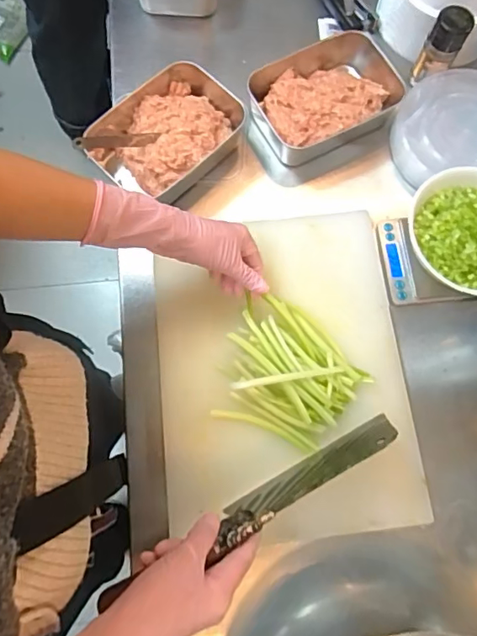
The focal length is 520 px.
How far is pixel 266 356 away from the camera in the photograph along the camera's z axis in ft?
1.855

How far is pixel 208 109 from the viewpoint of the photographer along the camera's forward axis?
0.627 m

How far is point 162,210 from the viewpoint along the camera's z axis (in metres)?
0.481

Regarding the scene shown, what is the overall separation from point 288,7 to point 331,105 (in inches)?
8.62

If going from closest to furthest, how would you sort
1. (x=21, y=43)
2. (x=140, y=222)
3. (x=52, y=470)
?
1. (x=52, y=470)
2. (x=140, y=222)
3. (x=21, y=43)

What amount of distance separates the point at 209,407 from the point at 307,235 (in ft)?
0.764

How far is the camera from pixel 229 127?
25.28 inches

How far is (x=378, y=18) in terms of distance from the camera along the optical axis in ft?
2.296

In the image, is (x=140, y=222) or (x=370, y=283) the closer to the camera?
(x=140, y=222)

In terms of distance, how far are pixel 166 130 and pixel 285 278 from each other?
229 millimetres

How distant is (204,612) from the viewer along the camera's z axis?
16.57 inches

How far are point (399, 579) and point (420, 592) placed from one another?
25 millimetres

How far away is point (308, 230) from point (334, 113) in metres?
0.153

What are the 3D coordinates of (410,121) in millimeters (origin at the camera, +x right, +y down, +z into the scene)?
(225, -259, 650)

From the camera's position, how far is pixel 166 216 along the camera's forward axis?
0.480 meters

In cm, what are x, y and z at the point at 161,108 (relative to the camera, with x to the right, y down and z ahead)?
(-9.4, -26.2, 61.2)

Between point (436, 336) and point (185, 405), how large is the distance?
0.382 m

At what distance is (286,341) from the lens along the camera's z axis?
1.919 ft

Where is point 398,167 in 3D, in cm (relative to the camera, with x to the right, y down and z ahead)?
(21.3, -20.4, 67.4)

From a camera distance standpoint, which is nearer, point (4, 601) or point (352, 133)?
point (4, 601)

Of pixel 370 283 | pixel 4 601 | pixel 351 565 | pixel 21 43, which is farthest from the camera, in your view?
pixel 21 43

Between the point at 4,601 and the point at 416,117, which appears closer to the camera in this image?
the point at 4,601

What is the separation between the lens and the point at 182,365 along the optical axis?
58.0 centimetres
